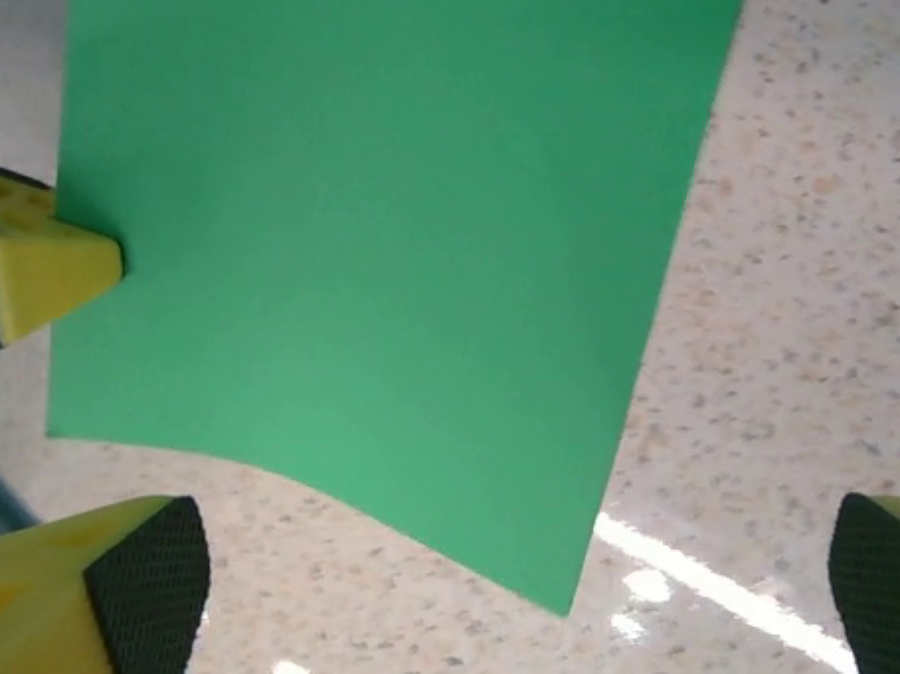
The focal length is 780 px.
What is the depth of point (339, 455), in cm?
26.0
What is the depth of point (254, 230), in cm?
24.2
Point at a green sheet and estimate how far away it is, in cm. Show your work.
Location: (382, 141)
Opposite edges: (64, 124), (656, 291)
Span in pixels = √((656 - 64)² + (291 - 124)²) = 615 px
True span ≈ 18.4 cm
Distance = focal length × true span / span in pixels = 780 × 18.4 / 615 = 23.3 cm
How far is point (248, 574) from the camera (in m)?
0.315
